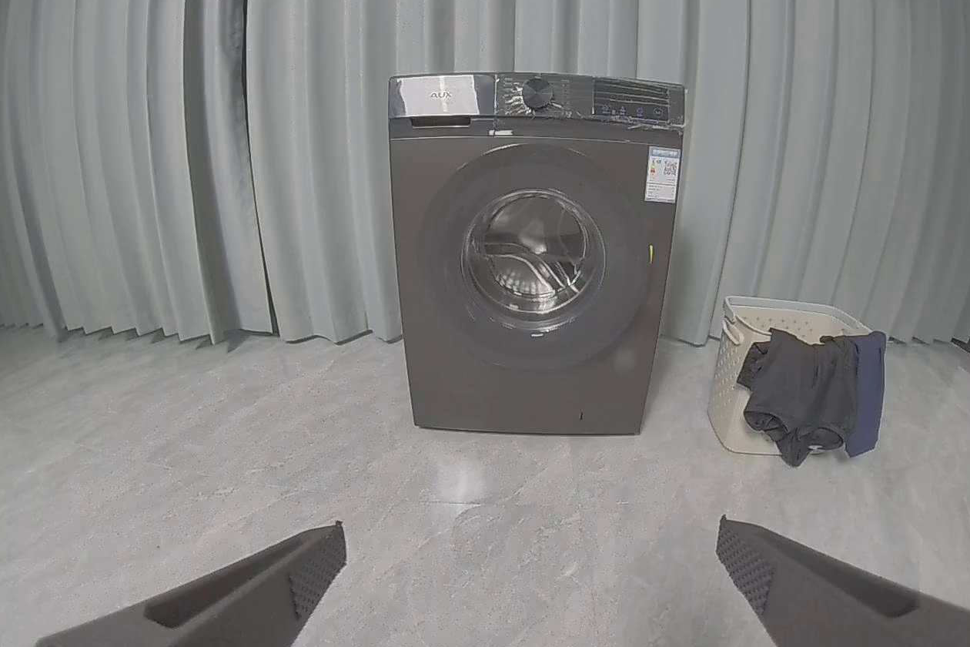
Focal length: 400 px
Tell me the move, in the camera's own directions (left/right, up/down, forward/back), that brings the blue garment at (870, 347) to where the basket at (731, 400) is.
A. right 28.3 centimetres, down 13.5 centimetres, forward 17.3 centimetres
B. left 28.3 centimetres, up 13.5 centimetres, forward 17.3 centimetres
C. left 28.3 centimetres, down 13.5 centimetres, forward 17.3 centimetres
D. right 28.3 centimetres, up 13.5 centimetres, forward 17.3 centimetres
C.
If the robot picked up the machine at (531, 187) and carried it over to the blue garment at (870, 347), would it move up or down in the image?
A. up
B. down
B.
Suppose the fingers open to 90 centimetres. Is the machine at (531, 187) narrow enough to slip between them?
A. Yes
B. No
A.
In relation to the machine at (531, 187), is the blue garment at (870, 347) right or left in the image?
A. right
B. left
A.
